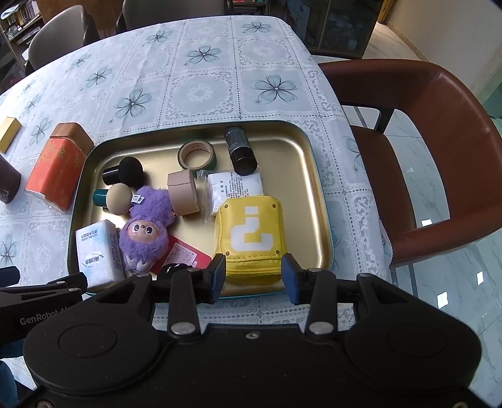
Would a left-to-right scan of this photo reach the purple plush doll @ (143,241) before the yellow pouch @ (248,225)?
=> Yes
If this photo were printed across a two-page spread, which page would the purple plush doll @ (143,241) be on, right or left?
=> Left
